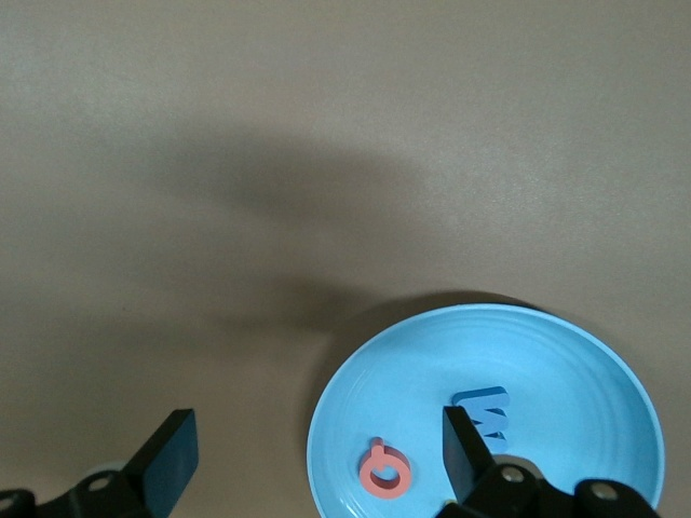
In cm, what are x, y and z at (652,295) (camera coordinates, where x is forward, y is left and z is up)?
(23.2, -17.1, -1.9)

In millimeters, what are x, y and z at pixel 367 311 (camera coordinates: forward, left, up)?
(250, -12, -30)

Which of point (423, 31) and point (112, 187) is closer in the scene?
point (423, 31)

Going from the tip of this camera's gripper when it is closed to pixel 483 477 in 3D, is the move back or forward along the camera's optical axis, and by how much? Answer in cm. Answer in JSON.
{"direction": "back", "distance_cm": 5.7}

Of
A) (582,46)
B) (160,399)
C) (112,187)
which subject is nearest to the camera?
(582,46)

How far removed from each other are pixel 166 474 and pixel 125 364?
17.5 centimetres

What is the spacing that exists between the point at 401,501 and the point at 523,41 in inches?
11.04

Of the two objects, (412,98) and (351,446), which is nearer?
(412,98)

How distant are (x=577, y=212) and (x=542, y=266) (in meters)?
0.035

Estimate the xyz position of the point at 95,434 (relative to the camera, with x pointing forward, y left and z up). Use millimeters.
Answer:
(286, 174, -120)

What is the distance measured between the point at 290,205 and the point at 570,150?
6.16 inches

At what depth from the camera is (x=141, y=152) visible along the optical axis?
0.245 metres

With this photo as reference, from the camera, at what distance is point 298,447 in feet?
0.895

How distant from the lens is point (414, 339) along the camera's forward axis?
9.45 inches

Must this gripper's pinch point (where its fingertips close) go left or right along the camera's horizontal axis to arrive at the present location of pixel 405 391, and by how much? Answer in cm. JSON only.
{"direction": "right", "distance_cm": 4.6}

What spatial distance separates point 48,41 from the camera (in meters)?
0.238

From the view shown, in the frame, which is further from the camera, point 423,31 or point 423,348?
point 423,348

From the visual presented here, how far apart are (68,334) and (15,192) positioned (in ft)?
0.311

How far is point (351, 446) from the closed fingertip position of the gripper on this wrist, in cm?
11.4

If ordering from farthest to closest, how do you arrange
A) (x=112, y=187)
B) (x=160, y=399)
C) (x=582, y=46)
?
1. (x=160, y=399)
2. (x=112, y=187)
3. (x=582, y=46)

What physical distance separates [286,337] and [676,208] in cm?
23.0

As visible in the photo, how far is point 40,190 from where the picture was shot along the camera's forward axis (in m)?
0.256

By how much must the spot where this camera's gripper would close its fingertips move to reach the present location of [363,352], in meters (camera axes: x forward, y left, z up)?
(0.066, -0.019, 0.009)

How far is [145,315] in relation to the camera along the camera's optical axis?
26.5 centimetres

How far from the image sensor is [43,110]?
0.246m

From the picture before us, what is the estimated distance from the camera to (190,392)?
273 millimetres

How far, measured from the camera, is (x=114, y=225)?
25.6 centimetres
